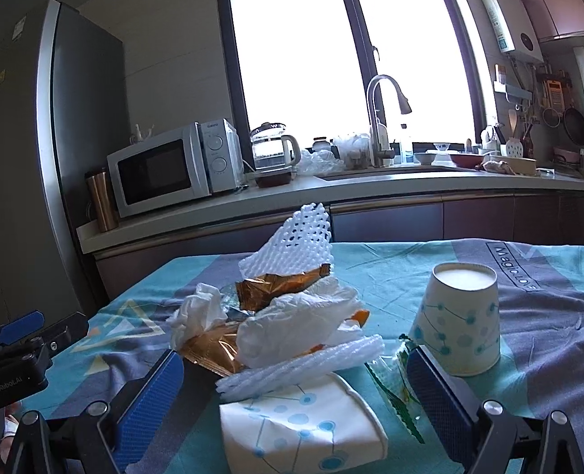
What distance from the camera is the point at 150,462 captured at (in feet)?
0.41

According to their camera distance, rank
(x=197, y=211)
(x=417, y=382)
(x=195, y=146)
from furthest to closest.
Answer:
(x=195, y=146), (x=197, y=211), (x=417, y=382)

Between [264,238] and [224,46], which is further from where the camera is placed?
[224,46]

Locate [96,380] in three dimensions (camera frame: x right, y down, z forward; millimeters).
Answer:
(-213, 145, 210)

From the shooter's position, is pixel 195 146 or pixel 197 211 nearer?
pixel 197 211

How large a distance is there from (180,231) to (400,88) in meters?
0.92

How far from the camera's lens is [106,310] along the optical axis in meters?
0.36

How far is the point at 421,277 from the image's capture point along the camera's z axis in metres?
0.33

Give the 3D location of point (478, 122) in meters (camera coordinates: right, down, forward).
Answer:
(1.122, -0.751, 1.301)

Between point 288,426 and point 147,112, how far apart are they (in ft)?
4.55

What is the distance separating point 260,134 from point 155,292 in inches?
32.62

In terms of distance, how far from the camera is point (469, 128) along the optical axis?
4.350 ft

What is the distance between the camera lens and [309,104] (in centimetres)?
126.9

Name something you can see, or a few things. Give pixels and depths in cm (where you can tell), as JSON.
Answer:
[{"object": "kitchen counter", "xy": [382, 184], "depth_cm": 68.9}, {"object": "bright window", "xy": [336, 49]}]

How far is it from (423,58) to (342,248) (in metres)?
1.47

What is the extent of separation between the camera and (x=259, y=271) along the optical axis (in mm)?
285

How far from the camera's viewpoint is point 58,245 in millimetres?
580

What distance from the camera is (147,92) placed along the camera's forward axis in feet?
3.49
